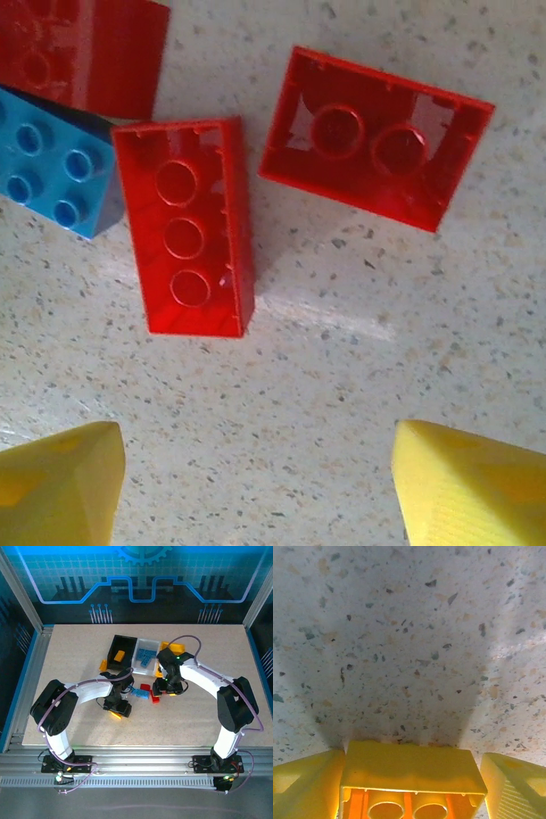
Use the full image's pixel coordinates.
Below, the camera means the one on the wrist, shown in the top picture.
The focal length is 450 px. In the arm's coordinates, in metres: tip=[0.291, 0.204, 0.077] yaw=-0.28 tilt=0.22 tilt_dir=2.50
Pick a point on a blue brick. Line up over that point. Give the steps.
Blue brick: pixel (3, 141)
Spot straight below the gripper: (295, 306)
Error right in the picture ≈ -0.085 m
Error up in the picture ≈ 0.056 m
Picture right, in the arm's axes = (cos(yaw), sin(yaw)) = (cos(-0.28), sin(-0.28)) = (0.961, -0.276)
Picture up, in the arm's axes = (-sin(yaw), cos(yaw)) = (0.276, 0.961)
Move = error right · picture right + error up · picture up = -0.085 · (0.961, -0.276) + 0.056 · (0.276, 0.961) = (-0.066, 0.077) m
Goal = tip + move = (0.291, 0.204) + (-0.066, 0.077) = (0.225, 0.281) m
Distance to move = √((-0.066)² + 0.077²) = 0.101 m
Lined up before moving (within 0.02 m)? 0.101 ≥ 0.02, so no
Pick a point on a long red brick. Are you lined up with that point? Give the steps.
Long red brick: pixel (186, 233)
Spot straight below the gripper: (295, 306)
Error right in the picture ≈ -0.030 m
Error up in the picture ≈ 0.030 m
Picture right, in the arm's axes = (cos(yaw), sin(yaw)) = (cos(-0.28), sin(-0.28)) = (0.961, -0.276)
Picture up, in the arm's axes = (-sin(yaw), cos(yaw)) = (0.276, 0.961)
Move = error right · picture right + error up · picture up = -0.030 · (0.961, -0.276) + 0.030 · (0.276, 0.961) = (-0.021, 0.037) m
Goal = tip + move = (0.291, 0.204) + (-0.021, 0.037) = (0.270, 0.241) m
Distance to move = √((-0.021)² + 0.037²) = 0.043 m
Lined up (within 0.02 m)? 0.043 ≥ 0.02, so no
